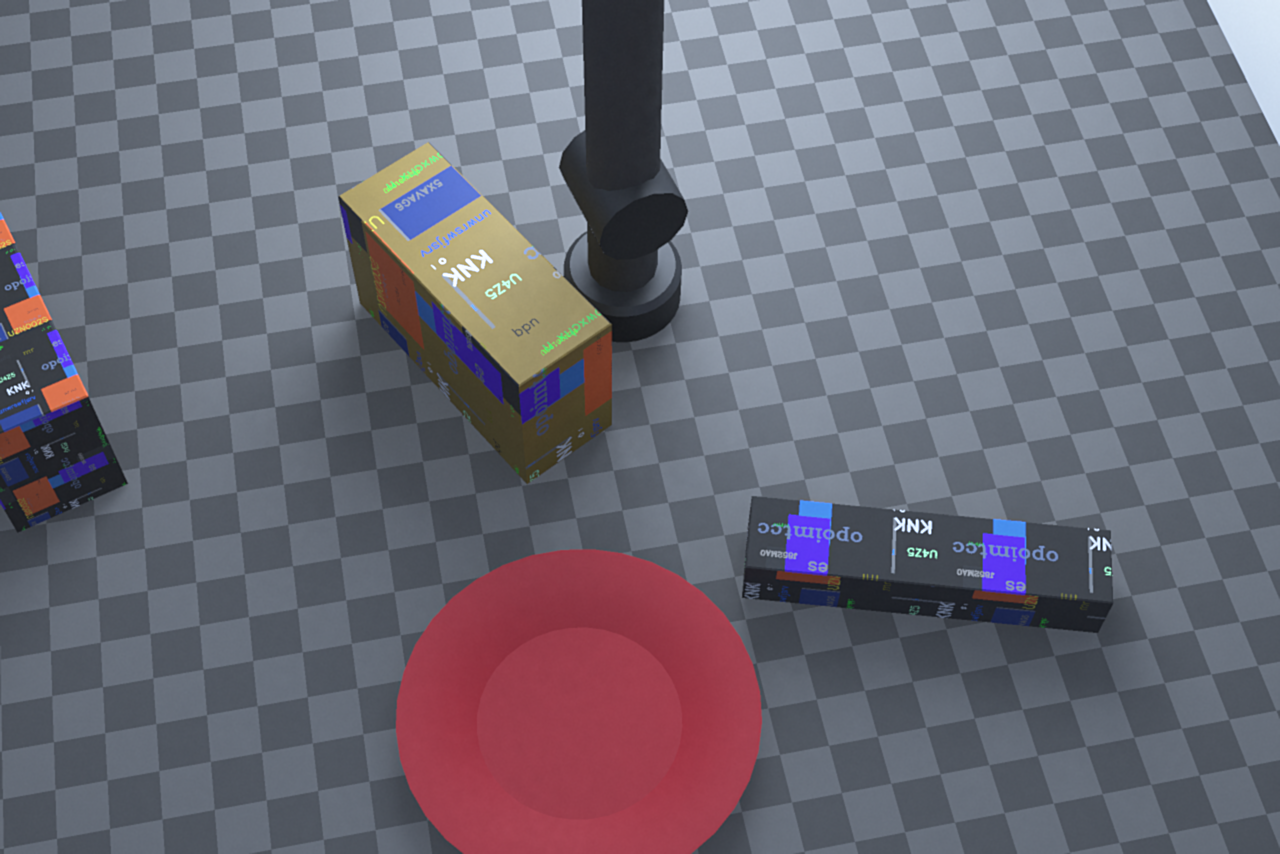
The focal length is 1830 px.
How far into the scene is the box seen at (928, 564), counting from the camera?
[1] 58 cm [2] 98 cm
[2]

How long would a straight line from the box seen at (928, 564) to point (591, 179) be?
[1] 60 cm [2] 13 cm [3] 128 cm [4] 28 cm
[4]

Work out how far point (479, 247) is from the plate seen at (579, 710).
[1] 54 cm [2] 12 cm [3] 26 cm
[3]

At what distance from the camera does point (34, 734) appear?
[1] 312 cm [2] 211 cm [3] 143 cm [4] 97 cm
[4]

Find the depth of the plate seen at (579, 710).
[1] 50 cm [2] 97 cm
[2]

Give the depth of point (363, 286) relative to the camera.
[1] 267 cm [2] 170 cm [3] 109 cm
[3]

